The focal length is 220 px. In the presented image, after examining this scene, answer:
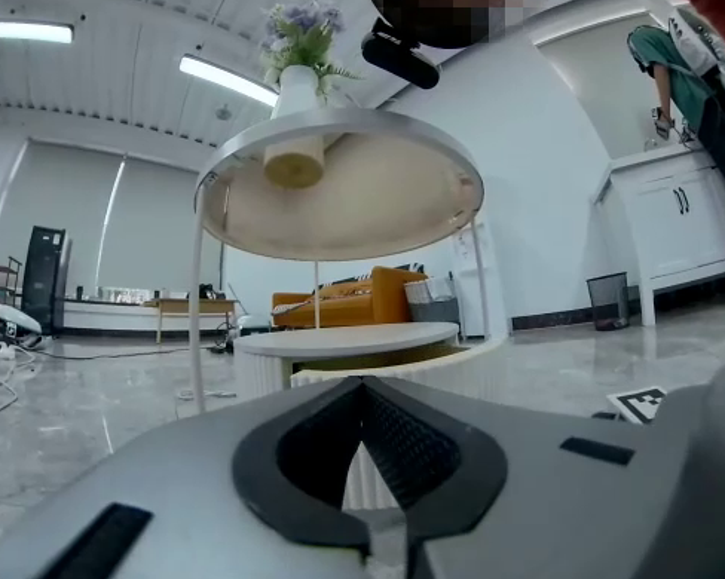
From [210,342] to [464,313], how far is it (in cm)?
254.5

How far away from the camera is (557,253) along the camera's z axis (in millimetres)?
1245

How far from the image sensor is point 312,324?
6.493 ft

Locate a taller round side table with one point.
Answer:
(337,187)

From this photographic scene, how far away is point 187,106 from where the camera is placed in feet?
5.95

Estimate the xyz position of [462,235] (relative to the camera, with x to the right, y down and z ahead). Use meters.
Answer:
(0.679, -0.358, 1.420)

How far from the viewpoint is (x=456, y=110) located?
165.3 cm

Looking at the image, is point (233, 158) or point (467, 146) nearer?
point (233, 158)

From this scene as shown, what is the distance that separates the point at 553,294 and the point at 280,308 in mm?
2495

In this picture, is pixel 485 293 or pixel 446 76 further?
pixel 446 76

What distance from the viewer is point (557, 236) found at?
48.64 inches

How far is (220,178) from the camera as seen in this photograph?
0.800ft

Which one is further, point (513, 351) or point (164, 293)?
point (164, 293)

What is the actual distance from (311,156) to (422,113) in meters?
2.44

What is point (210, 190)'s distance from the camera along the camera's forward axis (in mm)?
255

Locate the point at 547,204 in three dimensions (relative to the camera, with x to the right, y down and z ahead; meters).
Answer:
(1.313, -0.575, 1.263)

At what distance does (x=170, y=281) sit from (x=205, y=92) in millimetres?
2419

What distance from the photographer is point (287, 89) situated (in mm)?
284
